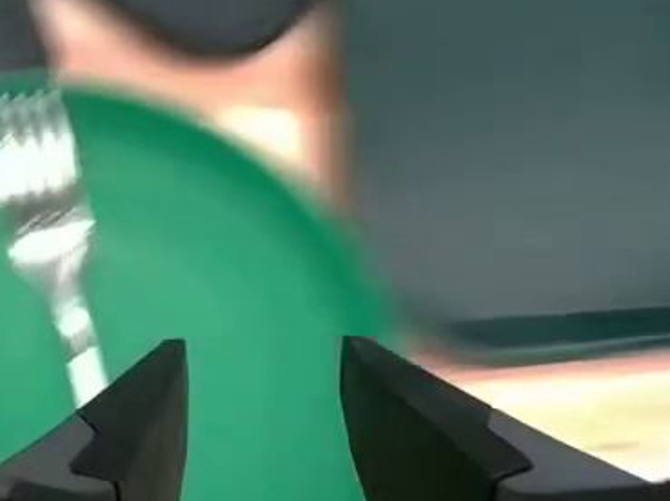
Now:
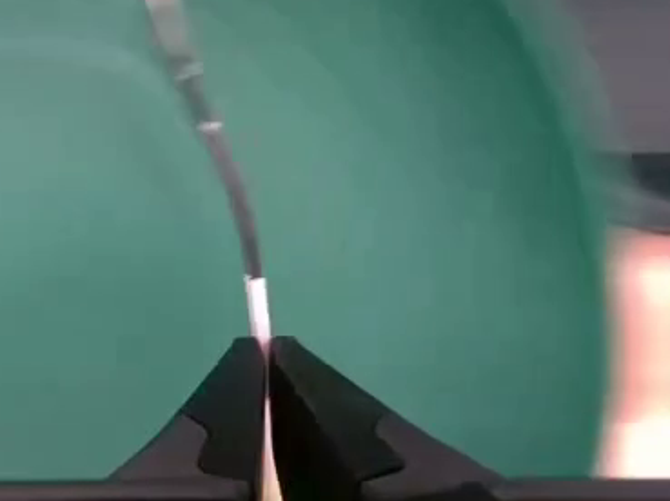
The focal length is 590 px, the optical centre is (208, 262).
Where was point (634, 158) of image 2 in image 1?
[516, 322]
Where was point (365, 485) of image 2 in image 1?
on the gripper
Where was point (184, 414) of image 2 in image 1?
on the gripper
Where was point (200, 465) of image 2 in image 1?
on the gripper
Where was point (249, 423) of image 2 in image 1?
on the gripper
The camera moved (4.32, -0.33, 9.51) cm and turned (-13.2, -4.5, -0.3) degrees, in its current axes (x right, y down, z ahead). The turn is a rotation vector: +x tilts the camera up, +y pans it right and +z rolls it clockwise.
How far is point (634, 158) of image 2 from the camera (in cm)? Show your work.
Same point in image 1: (516, 322)
Lens distortion: small
With the camera's turn undone = (516, 322) rotated by (13.2, 4.5, 0.3) degrees = (579, 187)
Parallax in x = 579 − 634 = -55 px
Pixels from centre = 579 − 208 = 371 px
Depth = (focal length × move right − pixels from centre × move ahead) ÷ parallax = (590 × 4.32 − 371 × 9.51) ÷ (-55) = (2548.8 − 3528.21) ÷ (-55) = -979.41 ÷ (-55) = 17.8 cm
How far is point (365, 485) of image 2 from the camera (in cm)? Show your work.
Same point in image 1: it moves with the camera, so can't triangulate
Depth by eye ≈ 5.8 cm
